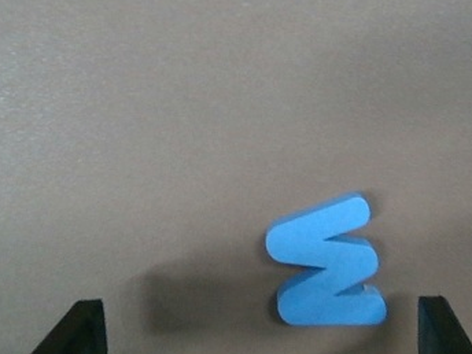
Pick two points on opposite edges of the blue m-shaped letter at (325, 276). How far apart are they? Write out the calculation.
True span ≈ 3.6 cm
Edge pixels: (314, 207), (334, 325)
Apparent span = √((334 − 314)² + (325 − 207)²) = 120 px
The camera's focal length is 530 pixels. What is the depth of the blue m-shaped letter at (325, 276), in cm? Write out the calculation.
Depth = focal length × true span / apparent span = 530 × 3.6 / 120 = 15.9 cm
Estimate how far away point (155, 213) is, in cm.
15.8
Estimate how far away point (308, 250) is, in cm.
15.7
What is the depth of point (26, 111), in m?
0.155
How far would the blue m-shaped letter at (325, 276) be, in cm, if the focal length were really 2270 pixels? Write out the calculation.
Depth = focal length × true span / apparent span = 2270 × 3.6 / 120 = 68.1 cm
